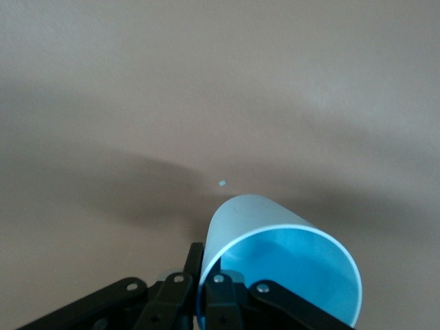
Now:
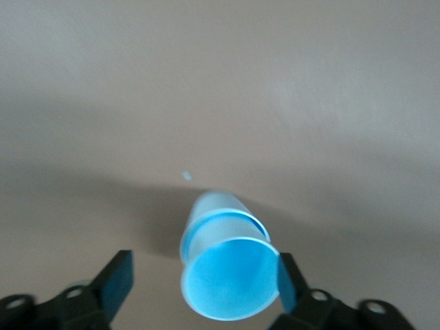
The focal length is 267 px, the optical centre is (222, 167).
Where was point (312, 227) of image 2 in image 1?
[337, 232]
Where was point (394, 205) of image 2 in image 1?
[416, 212]
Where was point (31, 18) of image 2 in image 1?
[76, 21]
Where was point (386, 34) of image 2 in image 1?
[418, 46]
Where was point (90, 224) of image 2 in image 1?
[123, 225]
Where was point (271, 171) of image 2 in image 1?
[301, 176]
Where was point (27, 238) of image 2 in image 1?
[60, 238]
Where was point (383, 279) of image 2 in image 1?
[401, 282]
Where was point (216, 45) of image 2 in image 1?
[256, 52]
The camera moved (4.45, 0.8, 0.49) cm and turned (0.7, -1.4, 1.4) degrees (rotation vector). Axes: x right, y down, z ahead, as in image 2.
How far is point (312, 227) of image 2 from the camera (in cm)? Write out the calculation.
In image 1: (337, 232)
Lens distortion: small
Without the rotation = (337, 232) rotated by (-0.7, 1.4, -1.4) degrees = (347, 233)
Disparity in x = 347 − 312 = 35 px
Pixels from centre = 347 − 222 = 125 px
Depth = (focal length × move right − pixels from centre × move ahead) ÷ disparity = (267 × 4.45 − 125 × 0.49) ÷ 35 = (1188.15 − 61.25) ÷ 35 = 1126.9 ÷ 35 = 32.2 cm
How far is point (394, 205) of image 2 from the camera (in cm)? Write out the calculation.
In image 1: (416, 212)
Lens distortion: small
Without the rotation = (416, 212) rotated by (-0.7, 1.4, -1.4) degrees = (428, 211)
Disparity in x = 428 − 394 = 34 px
Pixels from centre = 428 − 222 = 206 px
Depth = (focal length × move right − pixels from centre × move ahead) ÷ disparity = (267 × 4.45 − 206 × 0.49) ÷ 34 = (1188.15 − 100.94) ÷ 34 = 1087.21 ÷ 34 = 32.0 cm
